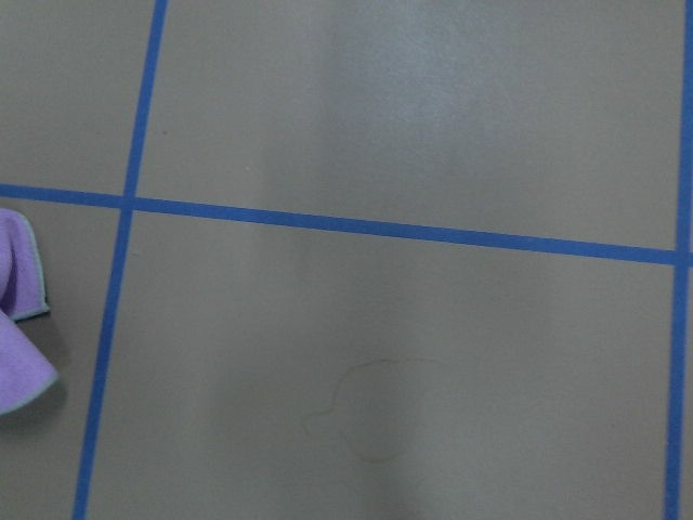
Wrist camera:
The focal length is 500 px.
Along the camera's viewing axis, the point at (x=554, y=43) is 37 centimeters out.
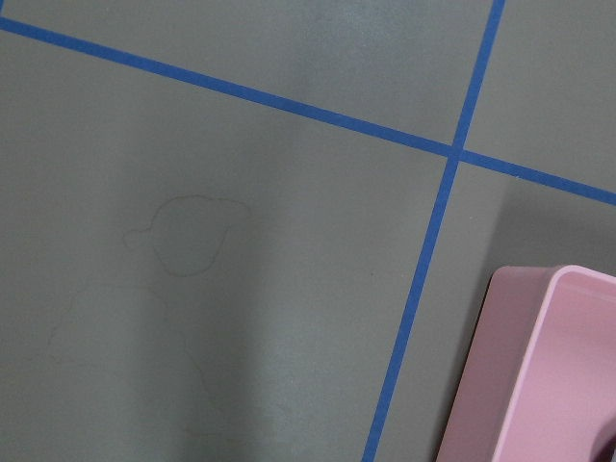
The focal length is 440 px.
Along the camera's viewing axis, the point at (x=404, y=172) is 38 centimeters out.
